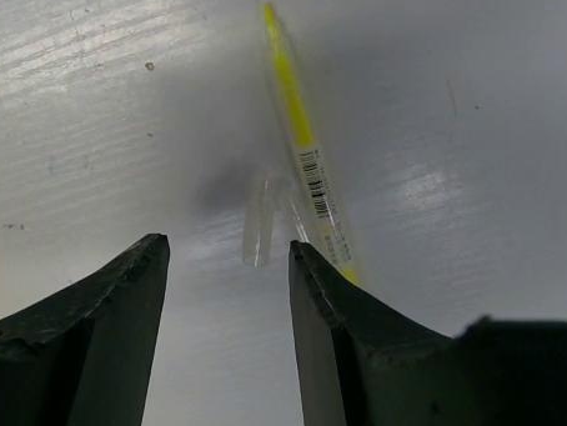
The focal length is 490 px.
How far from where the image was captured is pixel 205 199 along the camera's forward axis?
17.4 cm

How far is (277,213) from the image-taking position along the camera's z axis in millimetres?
178

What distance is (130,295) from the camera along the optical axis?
0.106 meters

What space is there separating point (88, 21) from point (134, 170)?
5.1cm

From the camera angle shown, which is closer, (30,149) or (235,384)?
(30,149)

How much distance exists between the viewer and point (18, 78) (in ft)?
0.498

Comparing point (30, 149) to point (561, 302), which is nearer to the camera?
point (30, 149)

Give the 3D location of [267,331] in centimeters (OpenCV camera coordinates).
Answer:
(-0.7, 4.7, 19.8)

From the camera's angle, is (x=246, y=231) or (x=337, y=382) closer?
(x=337, y=382)

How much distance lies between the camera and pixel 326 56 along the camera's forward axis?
0.521ft

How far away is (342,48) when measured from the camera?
0.519 feet

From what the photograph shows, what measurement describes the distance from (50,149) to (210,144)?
55 mm

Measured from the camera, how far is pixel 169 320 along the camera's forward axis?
0.631 ft

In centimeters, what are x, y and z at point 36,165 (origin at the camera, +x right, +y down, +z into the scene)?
(-8.6, -1.6, 16.4)

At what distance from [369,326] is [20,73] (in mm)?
137

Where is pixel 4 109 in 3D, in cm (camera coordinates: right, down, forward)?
(-9.3, -3.5, 15.5)

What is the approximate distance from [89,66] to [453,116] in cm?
12.3

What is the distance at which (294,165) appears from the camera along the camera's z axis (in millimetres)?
172

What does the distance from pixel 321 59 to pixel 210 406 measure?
0.489ft

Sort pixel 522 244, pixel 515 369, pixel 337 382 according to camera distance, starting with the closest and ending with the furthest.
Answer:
pixel 515 369
pixel 337 382
pixel 522 244

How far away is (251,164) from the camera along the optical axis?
17.1 centimetres

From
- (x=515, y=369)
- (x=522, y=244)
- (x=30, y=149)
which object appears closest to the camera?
(x=515, y=369)

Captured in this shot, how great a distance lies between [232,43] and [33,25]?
64 millimetres
